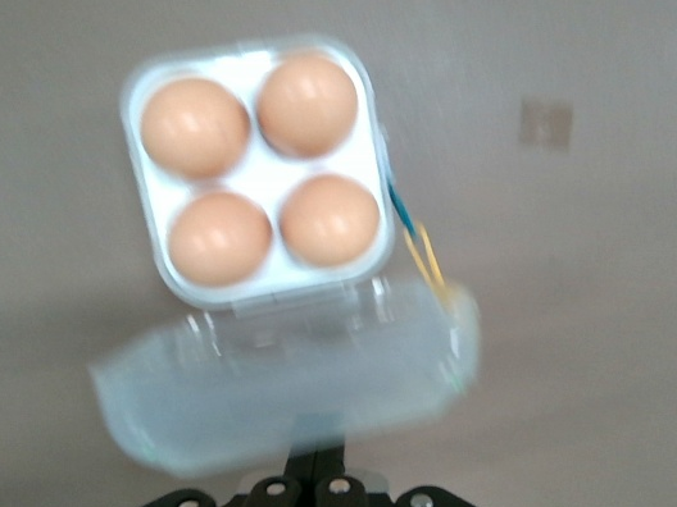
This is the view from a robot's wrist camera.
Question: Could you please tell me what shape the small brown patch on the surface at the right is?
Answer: Roughly square

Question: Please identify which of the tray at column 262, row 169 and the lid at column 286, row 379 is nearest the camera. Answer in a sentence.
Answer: Of the tray at column 262, row 169 and the lid at column 286, row 379, the one in front from the camera's view is the lid.

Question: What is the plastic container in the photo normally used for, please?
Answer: Holding and protecting eggs

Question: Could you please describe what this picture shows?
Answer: An open plastic carton holding four brown eggs sits on a plain greyish surface, with its clear lid folded open towards a black gripper at the bottom edge.

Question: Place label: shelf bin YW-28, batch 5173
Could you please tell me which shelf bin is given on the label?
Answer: YW-28

